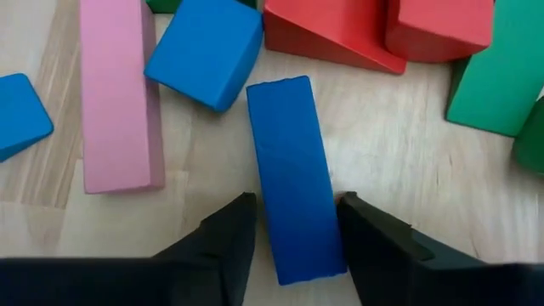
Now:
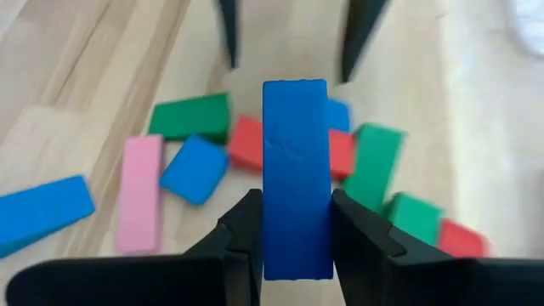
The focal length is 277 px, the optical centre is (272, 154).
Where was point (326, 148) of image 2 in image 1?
moved
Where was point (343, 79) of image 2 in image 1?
moved
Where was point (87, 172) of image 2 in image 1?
[33, 69]
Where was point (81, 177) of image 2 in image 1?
[24, 74]
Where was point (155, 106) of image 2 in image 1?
out of view
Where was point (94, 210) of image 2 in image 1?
[53, 129]
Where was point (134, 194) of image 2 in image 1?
[106, 96]
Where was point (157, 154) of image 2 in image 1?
[137, 26]
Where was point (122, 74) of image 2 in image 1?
out of view
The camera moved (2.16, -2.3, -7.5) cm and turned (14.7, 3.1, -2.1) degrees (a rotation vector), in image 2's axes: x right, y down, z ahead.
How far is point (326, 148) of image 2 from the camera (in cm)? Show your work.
Match in image 1: it moved, so can't triangulate
Depth ≈ 10.2 cm
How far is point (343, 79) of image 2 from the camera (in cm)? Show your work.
Match in image 1: it moved, so can't triangulate
Depth ≈ 15.5 cm
